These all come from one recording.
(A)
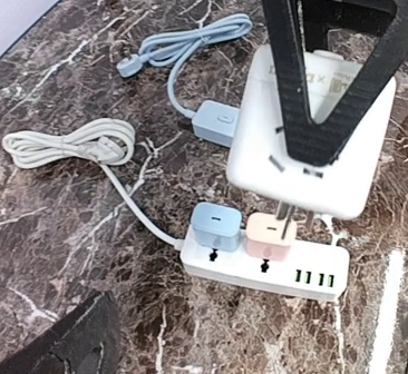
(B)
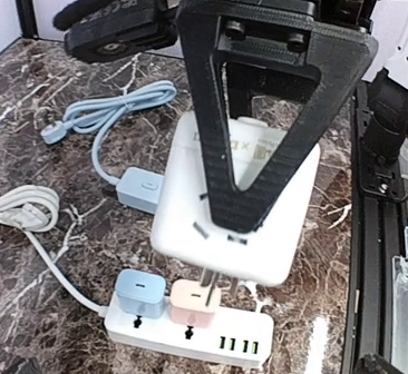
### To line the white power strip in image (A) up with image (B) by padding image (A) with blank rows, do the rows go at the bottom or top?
top

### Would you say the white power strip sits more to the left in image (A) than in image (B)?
no

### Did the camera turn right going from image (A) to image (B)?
yes

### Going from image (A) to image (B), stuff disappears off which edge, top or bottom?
bottom

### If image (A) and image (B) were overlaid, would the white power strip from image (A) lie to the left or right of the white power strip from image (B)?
right

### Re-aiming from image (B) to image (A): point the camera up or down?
down

